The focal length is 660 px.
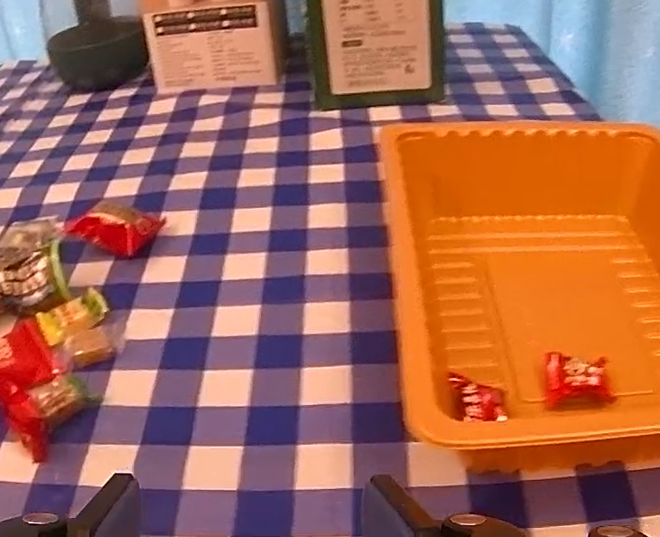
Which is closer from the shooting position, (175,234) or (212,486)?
(212,486)

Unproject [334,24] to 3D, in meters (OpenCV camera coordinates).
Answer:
(0.008, -0.218, 0.583)

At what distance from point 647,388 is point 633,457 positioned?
0.057 meters

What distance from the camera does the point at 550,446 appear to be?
0.847 feet

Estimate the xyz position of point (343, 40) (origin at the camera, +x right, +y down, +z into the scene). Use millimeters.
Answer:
(16, -206, 591)

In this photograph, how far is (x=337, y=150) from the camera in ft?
1.856

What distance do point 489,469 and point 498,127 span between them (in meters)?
0.249

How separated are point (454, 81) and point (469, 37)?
0.159 m

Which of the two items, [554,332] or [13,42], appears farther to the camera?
[13,42]

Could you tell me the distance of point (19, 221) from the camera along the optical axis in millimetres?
520

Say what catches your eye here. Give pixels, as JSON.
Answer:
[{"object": "orange tray", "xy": [443, 289]}]

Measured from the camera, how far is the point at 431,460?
0.323 m

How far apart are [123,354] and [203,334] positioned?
51 millimetres

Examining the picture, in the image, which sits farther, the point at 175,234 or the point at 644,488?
the point at 175,234

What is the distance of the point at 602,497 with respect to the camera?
297mm

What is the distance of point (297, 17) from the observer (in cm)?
76.6

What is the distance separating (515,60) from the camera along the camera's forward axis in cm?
72.3

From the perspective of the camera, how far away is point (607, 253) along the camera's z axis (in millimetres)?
444
